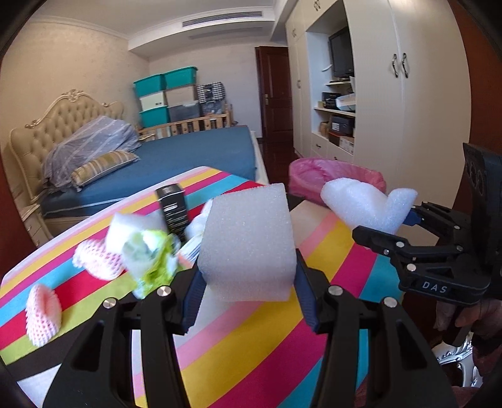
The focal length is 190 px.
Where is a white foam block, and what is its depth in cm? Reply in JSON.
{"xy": [248, 242], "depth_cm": 9.9}
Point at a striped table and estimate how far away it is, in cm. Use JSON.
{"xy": [251, 339], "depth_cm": 16.2}
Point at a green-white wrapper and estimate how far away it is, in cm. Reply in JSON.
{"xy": [151, 257], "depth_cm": 17.8}
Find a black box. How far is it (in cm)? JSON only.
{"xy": [173, 207], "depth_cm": 26.2}
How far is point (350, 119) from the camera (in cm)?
127.4
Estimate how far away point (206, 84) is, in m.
2.779
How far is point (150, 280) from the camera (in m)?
0.176
